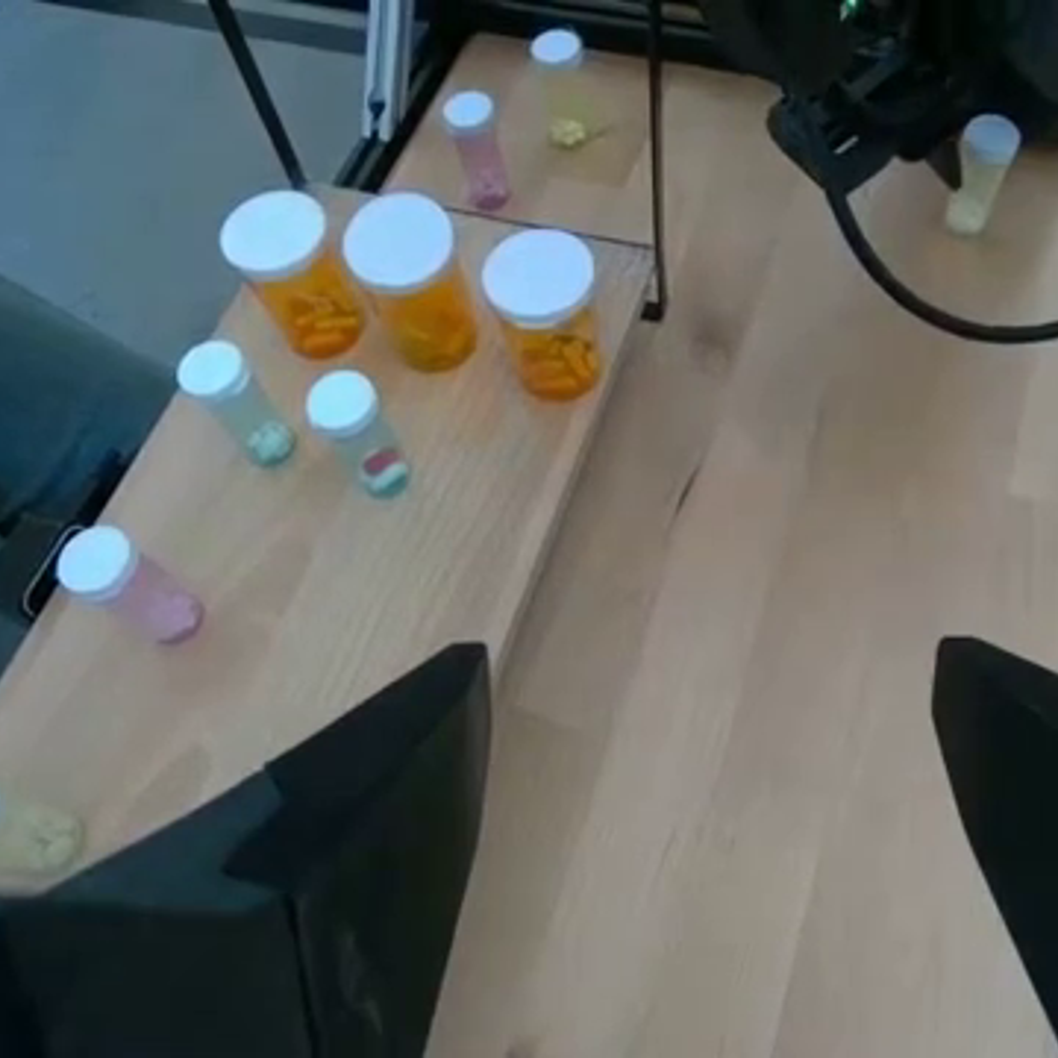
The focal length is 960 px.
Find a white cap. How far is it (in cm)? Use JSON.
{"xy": [539, 265], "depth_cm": 38.3}
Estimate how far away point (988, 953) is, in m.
0.36
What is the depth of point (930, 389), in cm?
47.6
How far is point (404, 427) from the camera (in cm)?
43.3
